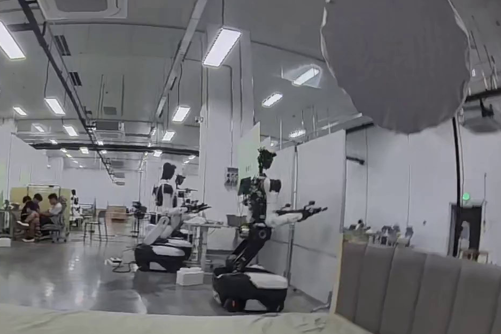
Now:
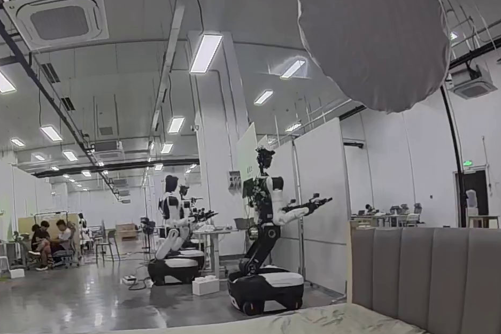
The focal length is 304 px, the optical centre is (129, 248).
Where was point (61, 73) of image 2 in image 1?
[73, 47]
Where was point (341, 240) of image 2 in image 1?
[331, 250]
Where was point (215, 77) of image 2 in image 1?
[227, 73]
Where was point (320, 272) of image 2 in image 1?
[305, 279]
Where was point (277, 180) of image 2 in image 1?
[275, 183]
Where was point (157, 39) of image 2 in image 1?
[175, 26]
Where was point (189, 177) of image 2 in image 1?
[186, 168]
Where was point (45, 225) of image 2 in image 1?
[37, 198]
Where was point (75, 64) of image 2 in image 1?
[88, 40]
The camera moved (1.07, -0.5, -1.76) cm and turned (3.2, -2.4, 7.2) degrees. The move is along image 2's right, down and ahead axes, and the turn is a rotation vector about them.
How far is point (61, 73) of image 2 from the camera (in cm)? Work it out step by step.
Match in image 1: (73, 47)
Lens distortion: too large to triangulate
Depth ≈ 726.8 cm
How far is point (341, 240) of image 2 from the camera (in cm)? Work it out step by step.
Match in image 1: (331, 250)
Lens distortion: too large to triangulate
Depth ≈ 252.9 cm
